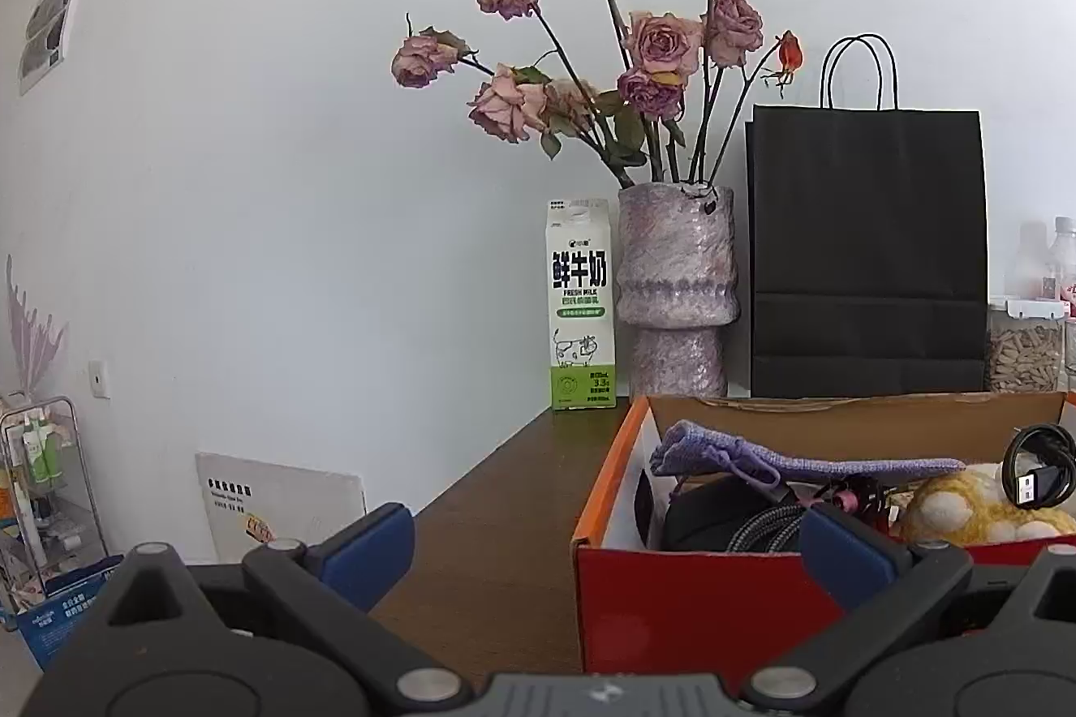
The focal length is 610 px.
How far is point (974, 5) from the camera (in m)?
0.572
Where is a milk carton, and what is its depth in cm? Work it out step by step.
Pixel: (579, 260)
Opposite edges: (550, 304), (613, 303)
Size in pixels = sqrt((613 - 550)**2 + (304 - 303)**2) = 63 px
Physical size ~ 6.8 cm
Depth = focal length * physical size / size in pixels = 610 * 6.8 / 63 = 65.8 cm
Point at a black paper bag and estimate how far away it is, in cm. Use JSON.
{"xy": [867, 209], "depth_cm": 56.3}
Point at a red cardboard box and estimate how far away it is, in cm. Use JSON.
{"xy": [652, 611], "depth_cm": 18.7}
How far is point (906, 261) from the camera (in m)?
0.555
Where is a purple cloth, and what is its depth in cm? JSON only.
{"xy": [692, 451], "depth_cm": 25.4}
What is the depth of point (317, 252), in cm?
82.3
